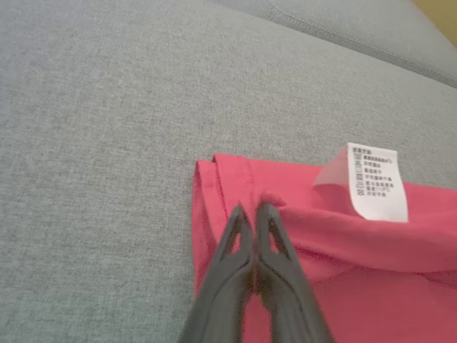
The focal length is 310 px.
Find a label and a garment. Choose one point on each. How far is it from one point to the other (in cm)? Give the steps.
Label: at (377, 183), depth ≈ 13.1 cm
Garment: at (450, 302), depth ≈ 17.3 cm
Difference in the image plane ≈ 9.0 cm
Depth difference = 17.3 - 13.1 = 4.2 cm
Total distance = √(difference in the image plane² + depth difference²) = √(9.0² + 4.2²) = 9.9 cm
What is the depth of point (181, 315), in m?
0.126
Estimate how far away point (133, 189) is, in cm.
15.0
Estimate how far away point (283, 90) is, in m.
0.246
